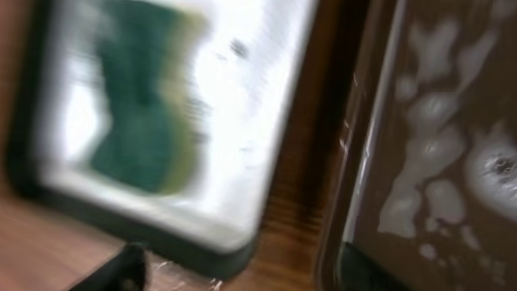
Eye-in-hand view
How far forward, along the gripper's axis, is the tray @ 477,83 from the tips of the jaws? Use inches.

3.3 inches.

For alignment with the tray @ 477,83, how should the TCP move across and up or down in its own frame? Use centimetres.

11.8 centimetres right, 3.2 centimetres up.

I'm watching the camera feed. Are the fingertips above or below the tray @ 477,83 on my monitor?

Below.

